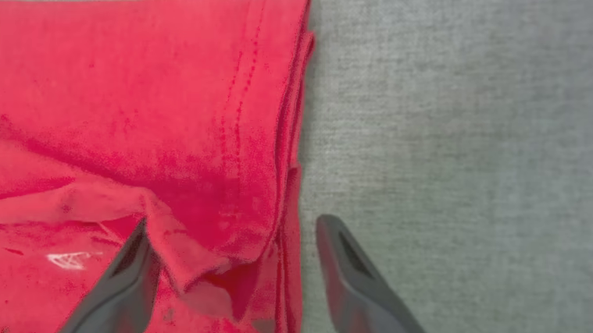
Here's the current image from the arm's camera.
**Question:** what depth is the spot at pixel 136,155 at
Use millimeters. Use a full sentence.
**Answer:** Looking through the camera, the spot at pixel 136,155 is about 125 mm away.

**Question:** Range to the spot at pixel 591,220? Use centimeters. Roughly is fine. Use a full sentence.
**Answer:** Measured from the camera, the spot at pixel 591,220 is 12 cm away.

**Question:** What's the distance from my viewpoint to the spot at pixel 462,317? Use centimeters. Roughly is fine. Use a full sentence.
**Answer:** The spot at pixel 462,317 is at a depth of 12 cm.

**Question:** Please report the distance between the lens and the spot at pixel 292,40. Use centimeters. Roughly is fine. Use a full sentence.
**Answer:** The camera sees the spot at pixel 292,40 at a depth of 12 cm.

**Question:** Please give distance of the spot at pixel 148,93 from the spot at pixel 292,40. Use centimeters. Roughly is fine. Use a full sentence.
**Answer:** A straight line from the spot at pixel 148,93 to the spot at pixel 292,40 would be 5 cm long.

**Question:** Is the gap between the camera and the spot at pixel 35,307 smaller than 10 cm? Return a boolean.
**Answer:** False

